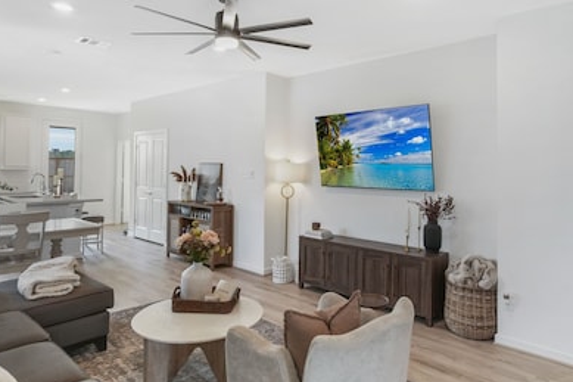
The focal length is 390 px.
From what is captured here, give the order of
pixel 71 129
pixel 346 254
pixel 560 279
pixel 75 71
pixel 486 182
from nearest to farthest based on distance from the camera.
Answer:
pixel 560 279, pixel 486 182, pixel 346 254, pixel 75 71, pixel 71 129

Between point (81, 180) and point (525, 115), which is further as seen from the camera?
point (81, 180)

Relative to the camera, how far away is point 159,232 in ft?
25.1

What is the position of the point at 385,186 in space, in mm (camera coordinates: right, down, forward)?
(1128, -53, 4379)

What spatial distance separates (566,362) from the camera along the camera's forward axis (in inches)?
114

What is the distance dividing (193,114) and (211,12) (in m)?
3.47

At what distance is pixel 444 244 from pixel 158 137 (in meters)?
5.67

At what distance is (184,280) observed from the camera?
2.84m

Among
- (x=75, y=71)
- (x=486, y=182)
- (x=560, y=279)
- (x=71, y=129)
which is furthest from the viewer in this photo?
(x=71, y=129)

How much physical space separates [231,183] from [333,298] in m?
3.94

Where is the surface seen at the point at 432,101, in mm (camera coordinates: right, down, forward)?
(1562, -958, 4071)

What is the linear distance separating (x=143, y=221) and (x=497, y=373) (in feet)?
22.7

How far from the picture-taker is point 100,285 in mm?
3306

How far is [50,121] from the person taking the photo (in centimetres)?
913

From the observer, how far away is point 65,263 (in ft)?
11.1

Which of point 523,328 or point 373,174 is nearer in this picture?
point 523,328

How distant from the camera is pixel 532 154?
303cm

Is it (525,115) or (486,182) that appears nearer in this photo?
(525,115)

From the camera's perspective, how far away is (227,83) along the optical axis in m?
5.96

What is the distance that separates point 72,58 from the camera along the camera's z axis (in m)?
5.08

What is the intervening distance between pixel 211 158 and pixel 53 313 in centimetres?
371

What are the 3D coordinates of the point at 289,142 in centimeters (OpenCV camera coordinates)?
(6, -70, 562)

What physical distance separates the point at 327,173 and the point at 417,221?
51.2 inches
